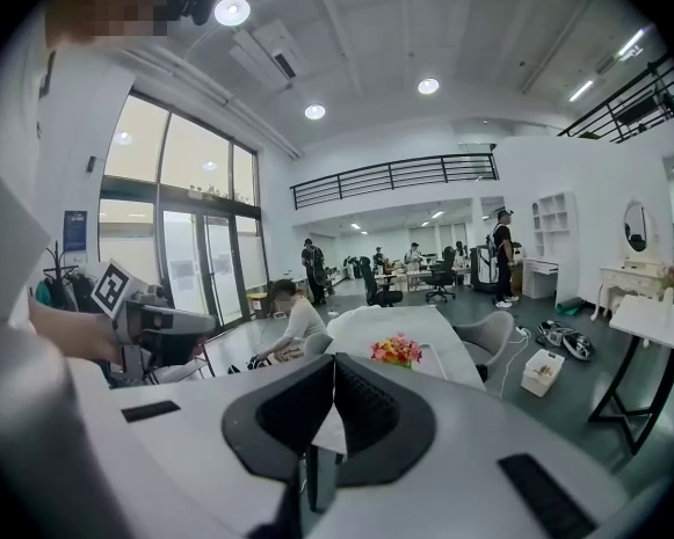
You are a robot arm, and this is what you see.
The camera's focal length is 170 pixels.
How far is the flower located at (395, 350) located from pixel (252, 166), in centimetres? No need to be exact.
507 centimetres

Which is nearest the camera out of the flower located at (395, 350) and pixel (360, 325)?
the flower located at (395, 350)

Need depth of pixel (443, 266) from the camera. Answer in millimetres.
3274 millimetres

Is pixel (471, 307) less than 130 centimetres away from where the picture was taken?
no

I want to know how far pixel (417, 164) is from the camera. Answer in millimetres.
3975 millimetres

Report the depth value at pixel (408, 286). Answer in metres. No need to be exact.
4.50 metres

